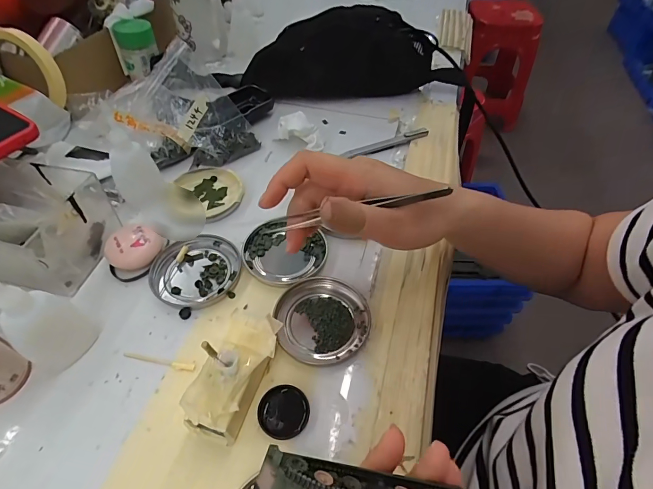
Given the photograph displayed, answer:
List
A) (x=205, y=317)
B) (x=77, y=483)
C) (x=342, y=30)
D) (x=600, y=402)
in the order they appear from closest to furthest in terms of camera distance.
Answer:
(x=600, y=402) < (x=77, y=483) < (x=205, y=317) < (x=342, y=30)

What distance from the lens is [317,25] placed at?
0.52 metres

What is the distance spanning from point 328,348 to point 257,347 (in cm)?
6.2

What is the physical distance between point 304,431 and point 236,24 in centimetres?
62.6

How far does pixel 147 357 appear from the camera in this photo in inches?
11.37

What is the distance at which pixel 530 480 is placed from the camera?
0.802 feet

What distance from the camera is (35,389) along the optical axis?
270mm

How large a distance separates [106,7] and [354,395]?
594mm

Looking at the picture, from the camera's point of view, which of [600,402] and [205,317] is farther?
[205,317]

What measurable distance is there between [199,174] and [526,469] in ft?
1.33

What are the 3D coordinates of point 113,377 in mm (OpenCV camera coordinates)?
(-163, 103, 279)

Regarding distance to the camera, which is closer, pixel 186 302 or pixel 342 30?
pixel 186 302

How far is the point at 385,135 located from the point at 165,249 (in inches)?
11.91

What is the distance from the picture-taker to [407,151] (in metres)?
0.46

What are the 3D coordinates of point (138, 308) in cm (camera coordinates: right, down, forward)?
(-16.3, 5.6, 31.8)

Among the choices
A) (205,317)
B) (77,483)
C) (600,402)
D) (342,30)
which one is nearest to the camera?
(600,402)

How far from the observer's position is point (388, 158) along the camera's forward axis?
1.535 feet

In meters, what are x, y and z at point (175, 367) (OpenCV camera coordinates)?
(-0.117, 0.095, 0.282)

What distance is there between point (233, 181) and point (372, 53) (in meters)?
0.26

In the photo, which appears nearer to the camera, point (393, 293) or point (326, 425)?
point (326, 425)

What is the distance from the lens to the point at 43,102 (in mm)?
429

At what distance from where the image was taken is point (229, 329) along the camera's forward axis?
269 millimetres

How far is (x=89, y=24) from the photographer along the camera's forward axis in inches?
20.06
